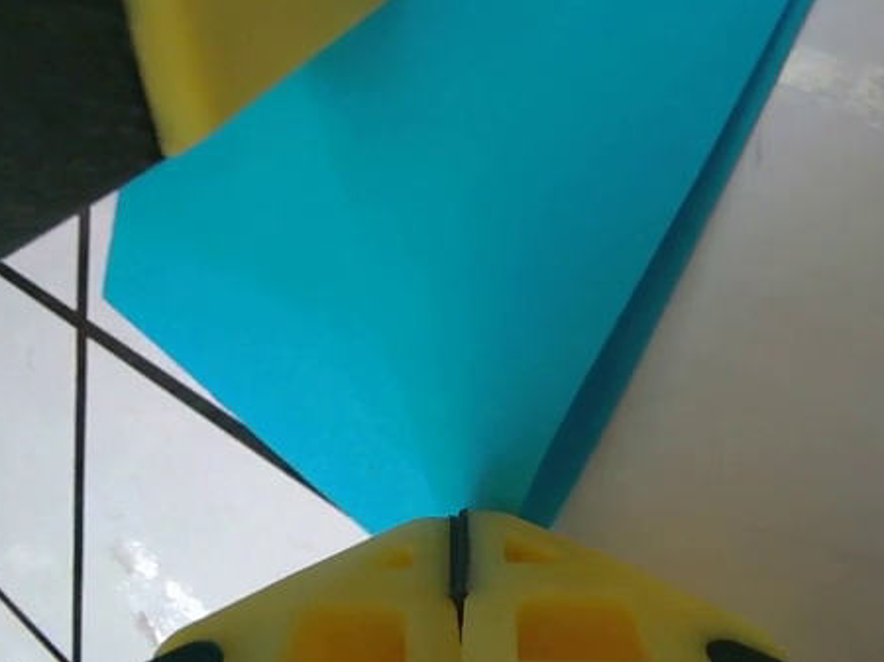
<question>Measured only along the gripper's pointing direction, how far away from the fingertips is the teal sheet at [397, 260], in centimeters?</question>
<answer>Looks like 2.8 centimeters.</answer>
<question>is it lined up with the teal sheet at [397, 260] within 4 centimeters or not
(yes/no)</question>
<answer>yes</answer>
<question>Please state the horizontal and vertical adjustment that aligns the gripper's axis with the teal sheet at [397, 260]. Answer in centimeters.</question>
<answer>Move 0.8 centimeters left and 2.7 centimeters up.</answer>
